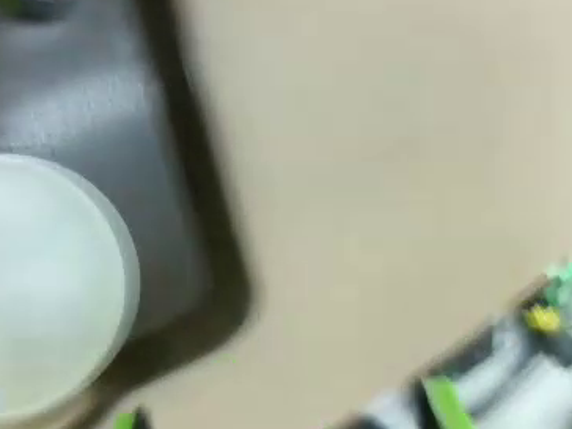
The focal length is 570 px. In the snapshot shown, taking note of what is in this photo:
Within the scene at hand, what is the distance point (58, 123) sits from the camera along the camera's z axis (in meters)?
0.261

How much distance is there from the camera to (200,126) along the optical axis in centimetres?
29.1

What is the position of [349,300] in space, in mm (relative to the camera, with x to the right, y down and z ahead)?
(43, 58, 381)

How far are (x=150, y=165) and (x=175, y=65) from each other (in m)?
0.054

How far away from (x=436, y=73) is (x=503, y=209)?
0.430 ft

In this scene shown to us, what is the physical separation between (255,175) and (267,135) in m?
0.024

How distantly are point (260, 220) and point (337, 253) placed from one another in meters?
0.062

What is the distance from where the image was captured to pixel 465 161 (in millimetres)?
414

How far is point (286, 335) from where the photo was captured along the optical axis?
14.34 inches

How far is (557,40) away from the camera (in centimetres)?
45.1

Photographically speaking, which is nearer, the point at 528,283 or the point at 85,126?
the point at 85,126

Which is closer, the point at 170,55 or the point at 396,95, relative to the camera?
the point at 170,55

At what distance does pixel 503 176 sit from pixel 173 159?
0.274 metres

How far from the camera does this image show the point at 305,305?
367 mm

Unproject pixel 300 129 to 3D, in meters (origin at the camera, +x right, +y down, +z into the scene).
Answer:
(0.009, -0.051, 0.344)

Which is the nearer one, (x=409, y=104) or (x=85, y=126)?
(x=85, y=126)

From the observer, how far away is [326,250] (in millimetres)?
366

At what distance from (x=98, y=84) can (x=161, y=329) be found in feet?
0.453

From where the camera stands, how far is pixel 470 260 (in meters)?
0.432

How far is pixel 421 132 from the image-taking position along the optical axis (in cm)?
39.0

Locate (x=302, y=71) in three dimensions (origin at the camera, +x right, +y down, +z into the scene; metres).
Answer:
(0.011, -0.087, 0.338)
